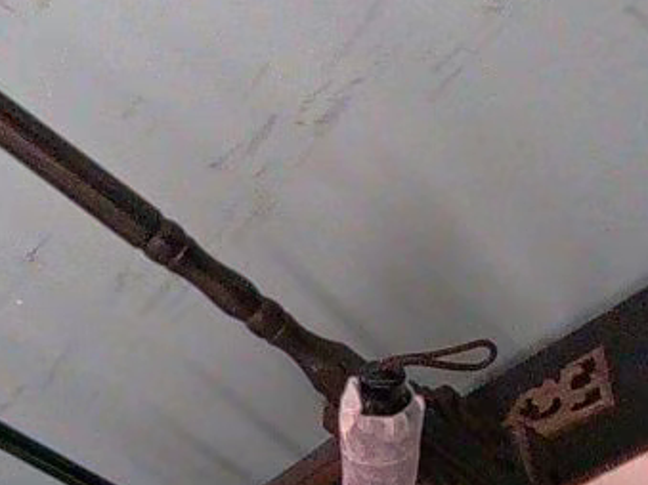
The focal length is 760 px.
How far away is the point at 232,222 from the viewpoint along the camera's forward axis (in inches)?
14.22

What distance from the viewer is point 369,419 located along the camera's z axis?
12.6 cm

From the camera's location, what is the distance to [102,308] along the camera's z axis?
401 mm

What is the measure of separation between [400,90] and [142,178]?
0.124 m

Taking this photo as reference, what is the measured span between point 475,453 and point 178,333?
18.8 centimetres

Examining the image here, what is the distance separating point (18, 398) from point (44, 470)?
0.651ft

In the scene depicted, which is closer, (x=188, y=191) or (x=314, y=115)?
(x=314, y=115)

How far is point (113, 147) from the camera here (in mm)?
342

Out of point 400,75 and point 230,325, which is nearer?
point 400,75

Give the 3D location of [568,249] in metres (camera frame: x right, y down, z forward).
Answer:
(0.116, 0.003, 0.355)

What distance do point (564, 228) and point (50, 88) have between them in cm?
23.5

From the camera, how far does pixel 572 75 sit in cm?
30.7

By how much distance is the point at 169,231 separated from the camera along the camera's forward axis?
0.744 ft

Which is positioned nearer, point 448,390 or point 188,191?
point 448,390

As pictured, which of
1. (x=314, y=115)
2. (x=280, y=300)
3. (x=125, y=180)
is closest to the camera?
(x=314, y=115)

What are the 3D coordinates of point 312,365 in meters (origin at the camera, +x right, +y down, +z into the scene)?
(-0.004, 0.041, 0.247)

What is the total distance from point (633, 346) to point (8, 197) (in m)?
0.300

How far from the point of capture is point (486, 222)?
35.0 centimetres

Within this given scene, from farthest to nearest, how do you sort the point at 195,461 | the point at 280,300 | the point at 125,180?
the point at 195,461 → the point at 280,300 → the point at 125,180

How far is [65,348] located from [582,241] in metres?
0.281

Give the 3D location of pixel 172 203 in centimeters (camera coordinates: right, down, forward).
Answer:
(-7.0, -1.8, 35.7)

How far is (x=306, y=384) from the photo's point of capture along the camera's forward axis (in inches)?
16.65

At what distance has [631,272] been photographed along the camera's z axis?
1.178 feet
